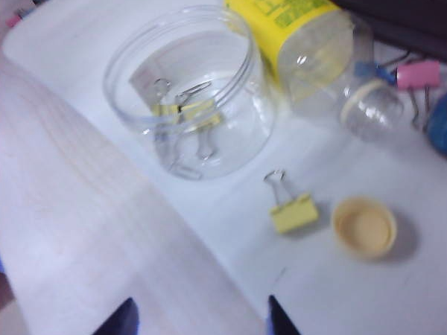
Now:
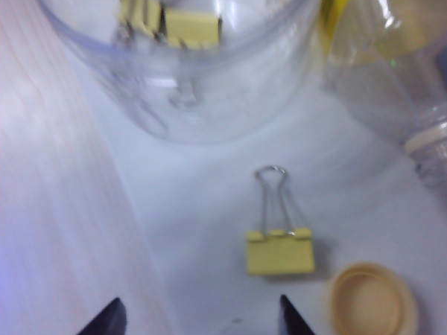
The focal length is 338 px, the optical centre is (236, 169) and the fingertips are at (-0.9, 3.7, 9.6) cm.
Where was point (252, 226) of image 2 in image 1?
[271, 206]
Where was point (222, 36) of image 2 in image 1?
[214, 103]
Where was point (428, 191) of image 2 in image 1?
[373, 146]
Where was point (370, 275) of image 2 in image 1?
[358, 209]
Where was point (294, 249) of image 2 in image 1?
[301, 208]
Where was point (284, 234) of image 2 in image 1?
[292, 201]
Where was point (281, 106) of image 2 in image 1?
[268, 135]
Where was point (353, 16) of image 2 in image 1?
[280, 64]
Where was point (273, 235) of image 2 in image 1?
[285, 204]
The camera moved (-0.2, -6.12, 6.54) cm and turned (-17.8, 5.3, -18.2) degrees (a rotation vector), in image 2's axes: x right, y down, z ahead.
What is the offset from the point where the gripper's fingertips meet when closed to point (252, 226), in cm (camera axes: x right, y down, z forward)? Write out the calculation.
In image 1: (271, 206)
Lens distortion: small
With the camera's turn undone = (271, 206) rotated by (17.8, -5.3, 18.2) degrees = (243, 106)
Shift in y = 106 - 226 = -120 px
Pixels from centre = 106 - 169 = -63 px
Depth = (focal length * move down - pixels from centre * move ahead) / shift = (338 * (-6.12) - (-63) * 6.54) / (-120) = (-2068.56 - (-412.02)) / (-120) = -1656.54 / (-120) = 13.8 cm
Right of the camera = (x - centre x) * depth / focal length = (252 - 236) * 13.8 / 338 = 0.7 cm
Down from the camera = (y - centre y) * depth / focal length = (226 - 169) * 13.8 / 338 = 2.3 cm
Offset = (right, down, depth) - fingertips = (0.7, 2.3, 13.8) - (-0.9, 3.7, 9.6) = (1.6, -1.4, 4.2) cm
Would closing now pinch that exact spot? no
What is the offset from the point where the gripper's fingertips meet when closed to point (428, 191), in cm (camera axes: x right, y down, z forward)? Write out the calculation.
In image 1: (373, 146)
Lens distortion: small
With the camera's turn undone = (373, 146) rotated by (17.8, -5.3, 18.2) degrees = (361, 81)
Shift in y = 81 - 191 = -110 px
Pixels from centre = 81 - 169 = -88 px
Depth = (focal length * move down - pixels from centre * move ahead) / shift = (338 * (-6.12) - (-88) * 6.54) / (-110) = (-2068.56 - (-575.52)) / (-110) = -1493.04 / (-110) = 13.6 cm
Right of the camera = (x - centre x) * depth / focal length = (428 - 236) * 13.6 / 338 = 7.7 cm
Down from the camera = (y - centre y) * depth / focal length = (191 - 169) * 13.6 / 338 = 0.9 cm
Offset = (right, down, depth) - fingertips = (7.7, 0.9, 13.6) - (-0.9, 3.7, 9.6) = (8.6, -2.8, 4.0) cm
Would closing now pinch that exact spot? no
